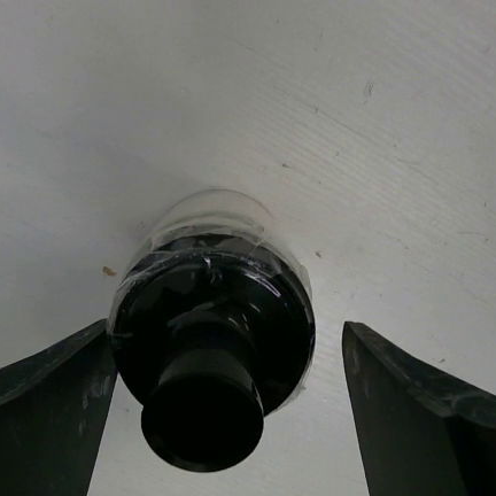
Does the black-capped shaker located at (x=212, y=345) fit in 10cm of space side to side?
Yes.
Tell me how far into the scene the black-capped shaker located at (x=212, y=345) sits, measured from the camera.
4.2in.
